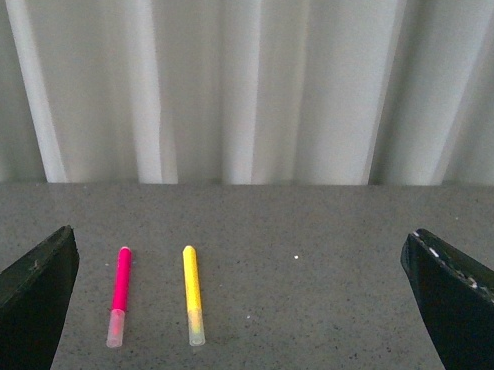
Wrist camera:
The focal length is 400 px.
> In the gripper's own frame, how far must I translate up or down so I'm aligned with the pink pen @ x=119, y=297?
28.4 cm down.
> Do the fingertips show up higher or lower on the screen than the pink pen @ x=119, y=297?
Higher.
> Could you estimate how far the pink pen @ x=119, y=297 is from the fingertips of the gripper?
37.0 cm.
